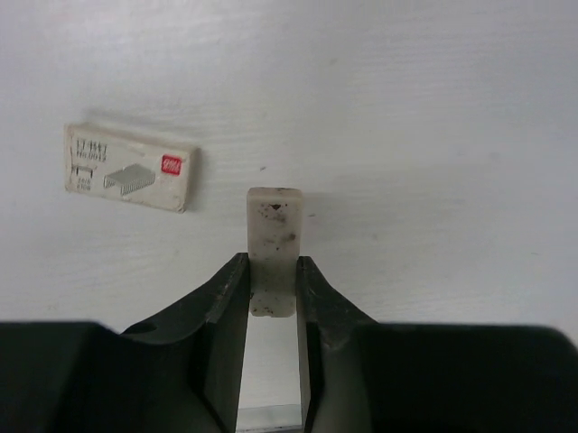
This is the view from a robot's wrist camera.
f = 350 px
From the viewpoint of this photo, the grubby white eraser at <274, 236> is 5.1 in away.
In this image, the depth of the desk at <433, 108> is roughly 6.6 in.
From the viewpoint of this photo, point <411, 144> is 6.7 in away.
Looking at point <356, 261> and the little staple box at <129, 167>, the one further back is point <356, 261>.
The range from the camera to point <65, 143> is 5.9 in.
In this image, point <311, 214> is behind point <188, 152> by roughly 1.0 in.
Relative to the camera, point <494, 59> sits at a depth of 6.3 in.
